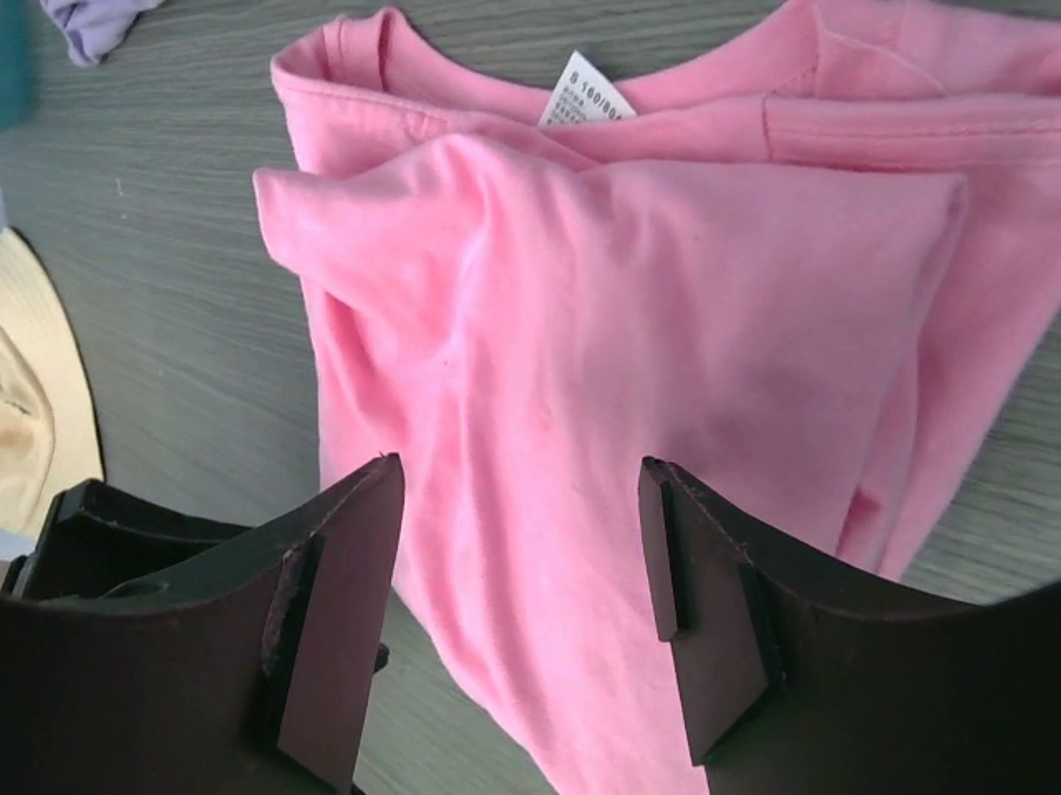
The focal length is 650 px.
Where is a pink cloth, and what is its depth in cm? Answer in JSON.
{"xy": [780, 282], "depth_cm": 13.2}
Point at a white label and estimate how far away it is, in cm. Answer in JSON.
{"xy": [584, 95], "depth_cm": 18.7}
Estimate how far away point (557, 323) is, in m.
0.17
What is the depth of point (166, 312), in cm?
40.3
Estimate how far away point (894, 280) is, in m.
0.12
